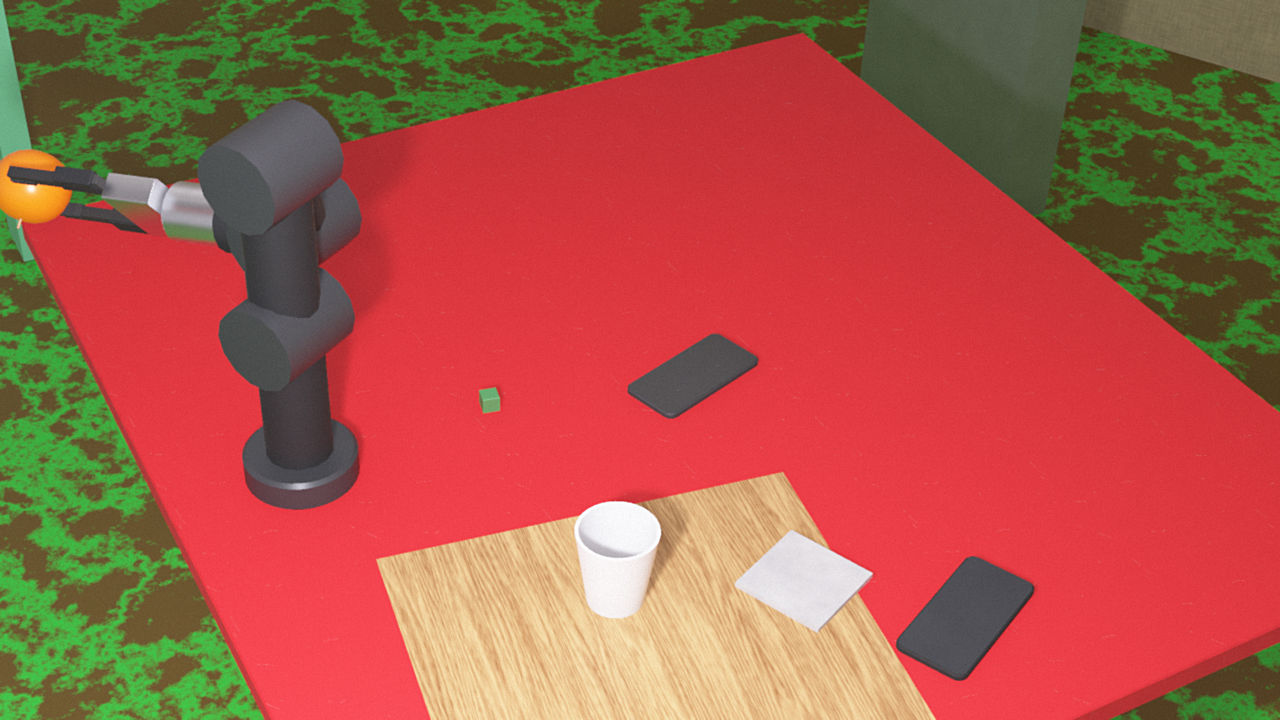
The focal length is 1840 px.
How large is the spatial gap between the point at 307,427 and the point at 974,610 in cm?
66.8

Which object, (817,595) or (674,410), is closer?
(817,595)

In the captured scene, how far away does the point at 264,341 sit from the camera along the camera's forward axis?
5.617 ft

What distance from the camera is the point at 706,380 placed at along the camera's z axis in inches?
79.07

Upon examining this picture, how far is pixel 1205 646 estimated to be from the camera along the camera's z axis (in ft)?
5.68

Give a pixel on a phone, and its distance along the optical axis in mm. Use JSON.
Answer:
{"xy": [965, 618], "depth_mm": 1737}

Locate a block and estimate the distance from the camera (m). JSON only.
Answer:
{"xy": [489, 400], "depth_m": 1.954}

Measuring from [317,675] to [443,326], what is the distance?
534mm

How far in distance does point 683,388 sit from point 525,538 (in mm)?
283

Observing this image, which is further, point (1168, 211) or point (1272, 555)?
point (1168, 211)

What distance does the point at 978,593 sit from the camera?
69.45 inches

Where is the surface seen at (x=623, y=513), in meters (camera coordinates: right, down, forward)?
(-0.016, 0.145, 1.735)

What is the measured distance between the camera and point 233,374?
200.1 cm

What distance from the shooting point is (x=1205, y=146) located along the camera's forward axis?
12.050ft

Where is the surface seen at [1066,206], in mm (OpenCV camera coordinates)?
(807, -291, 3480)

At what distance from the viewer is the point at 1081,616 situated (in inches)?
69.13

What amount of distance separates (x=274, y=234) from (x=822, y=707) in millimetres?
652

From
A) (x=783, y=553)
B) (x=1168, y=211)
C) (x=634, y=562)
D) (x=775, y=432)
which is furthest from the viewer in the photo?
(x=1168, y=211)

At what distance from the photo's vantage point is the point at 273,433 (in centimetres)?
180.8
